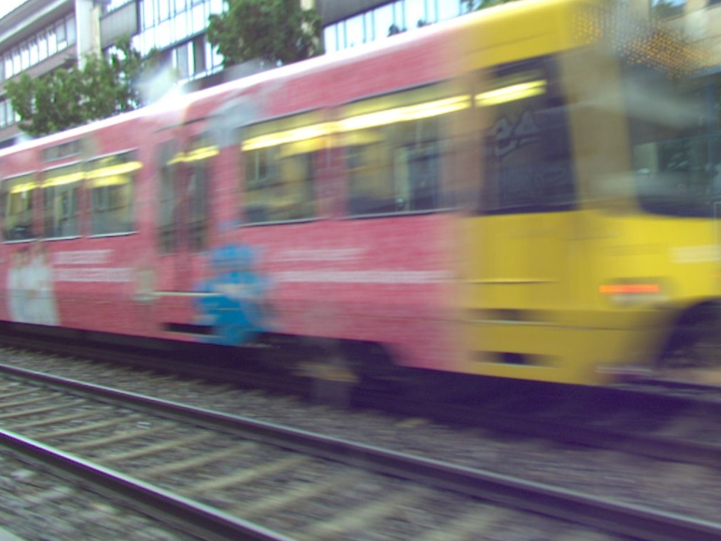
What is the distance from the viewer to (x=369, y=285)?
6.92 meters

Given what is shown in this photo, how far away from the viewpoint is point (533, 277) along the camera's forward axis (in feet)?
18.3

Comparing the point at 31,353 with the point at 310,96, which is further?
the point at 31,353

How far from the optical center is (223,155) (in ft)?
28.9

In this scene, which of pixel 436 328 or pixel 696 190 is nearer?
pixel 696 190

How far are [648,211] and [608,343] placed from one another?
0.96 meters

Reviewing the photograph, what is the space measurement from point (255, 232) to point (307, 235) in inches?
34.9

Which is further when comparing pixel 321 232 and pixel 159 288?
pixel 159 288

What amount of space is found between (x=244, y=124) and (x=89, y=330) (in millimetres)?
5103

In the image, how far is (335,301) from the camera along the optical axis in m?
7.29

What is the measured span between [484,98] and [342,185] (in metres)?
3.03

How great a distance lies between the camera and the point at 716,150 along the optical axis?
4.62m

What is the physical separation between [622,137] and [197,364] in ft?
27.6

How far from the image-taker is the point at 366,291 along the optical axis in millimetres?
6954

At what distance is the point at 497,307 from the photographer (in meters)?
5.84

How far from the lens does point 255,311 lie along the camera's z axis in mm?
8275

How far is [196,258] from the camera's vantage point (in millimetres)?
9108

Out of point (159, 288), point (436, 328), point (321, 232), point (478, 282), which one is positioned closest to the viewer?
point (478, 282)

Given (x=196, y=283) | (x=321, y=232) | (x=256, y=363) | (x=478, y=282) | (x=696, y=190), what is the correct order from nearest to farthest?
(x=696, y=190)
(x=478, y=282)
(x=321, y=232)
(x=196, y=283)
(x=256, y=363)

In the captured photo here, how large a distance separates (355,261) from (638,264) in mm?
2823

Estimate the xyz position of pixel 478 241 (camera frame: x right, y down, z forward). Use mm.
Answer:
(969, -235, 5973)

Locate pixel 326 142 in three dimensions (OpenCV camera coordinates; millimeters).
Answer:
(-455, -1760, 10583)

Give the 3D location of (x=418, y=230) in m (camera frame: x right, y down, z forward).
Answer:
(0.51, -0.34, 6.47)
